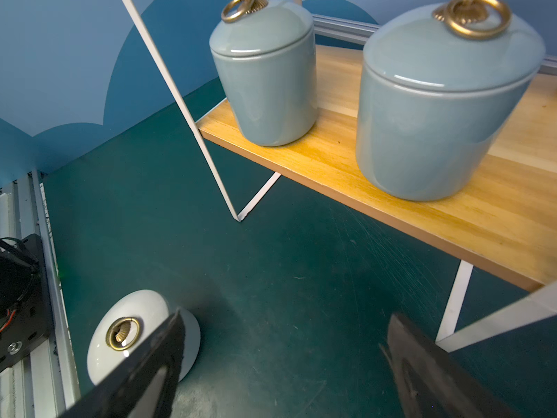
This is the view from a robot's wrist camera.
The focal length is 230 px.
d(the surface at (504, 230), the surface at (355, 245)) (mm): 193
more distant: the surface at (493, 234) or the surface at (525, 382): surface at (525, 382)
estimated 3D distance, the surface at (536, 233) to the surface at (493, 234) (mm): 23
sensor-to-surface at (536, 233) distance (mm): 133
